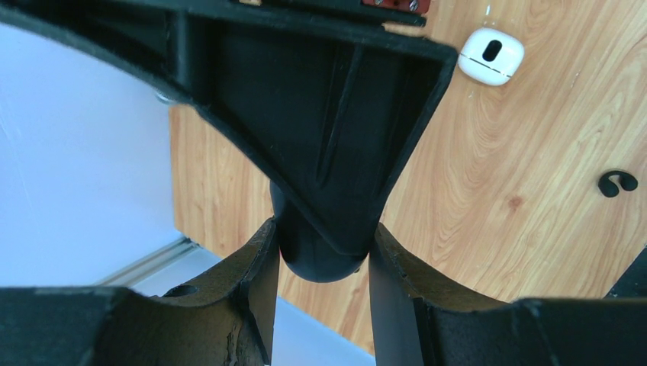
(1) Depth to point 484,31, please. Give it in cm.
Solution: 30.3 centimeters.
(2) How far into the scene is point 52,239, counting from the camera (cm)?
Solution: 53.1 centimeters.
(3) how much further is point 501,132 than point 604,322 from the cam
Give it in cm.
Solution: 30.7 centimeters.
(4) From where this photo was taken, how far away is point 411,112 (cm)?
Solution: 8.9 centimeters.
